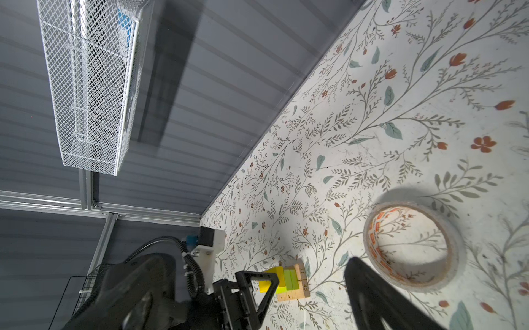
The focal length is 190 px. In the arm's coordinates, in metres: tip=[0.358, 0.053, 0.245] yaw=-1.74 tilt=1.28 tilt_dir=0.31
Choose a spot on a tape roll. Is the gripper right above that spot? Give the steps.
Tape roll: pixel (414, 245)
Going straight down, the gripper lands at: (430, 273)
Gap right in the image ≈ -0.005 m
Gap up in the image ≈ 0.028 m
Image right, in the arm's axes = (cos(yaw), sin(yaw)) = (cos(-1.74), sin(-1.74)) = (-0.168, -0.986)
Image up, in the arm's axes = (-sin(yaw), cos(yaw)) = (0.986, -0.168)
Move = gap right × image right + gap up × image up = -0.005 × (-0.168, -0.986) + 0.028 × (0.986, -0.168) = (0.028, 0.000) m
Goal = tip + move = (0.358, 0.053) + (0.028, 0.000) = (0.386, 0.053) m
Distance to move = √(0.028² + 0.000²) = 0.028 m
Lined up (within 0.02 m)? 0.028 ≥ 0.02, so no
